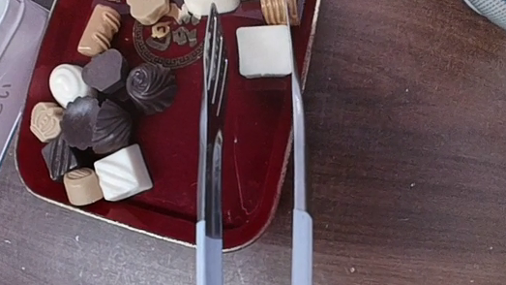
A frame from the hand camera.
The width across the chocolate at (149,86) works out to 2.8 cm.
